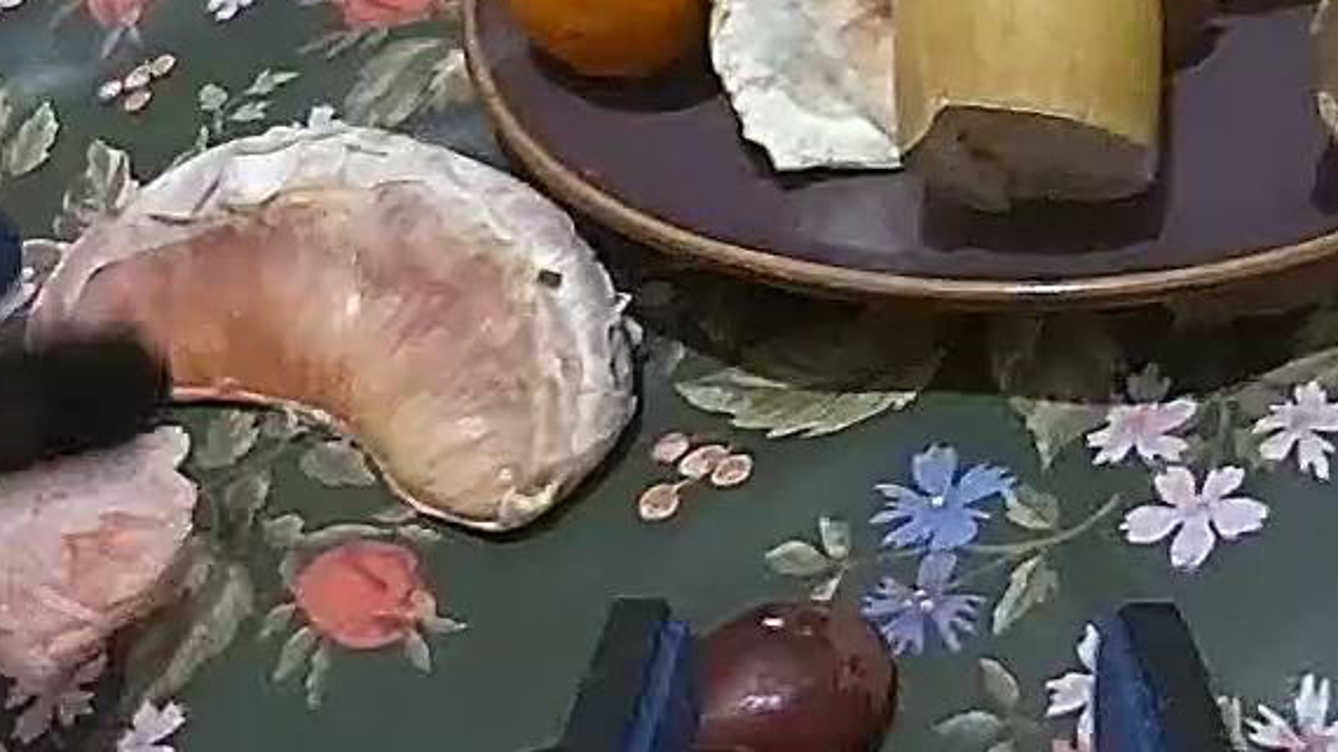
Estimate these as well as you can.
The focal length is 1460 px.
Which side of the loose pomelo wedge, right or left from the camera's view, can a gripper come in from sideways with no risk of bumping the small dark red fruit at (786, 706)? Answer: Left.
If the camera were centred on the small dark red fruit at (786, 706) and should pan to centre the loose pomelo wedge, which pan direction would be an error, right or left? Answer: Right.
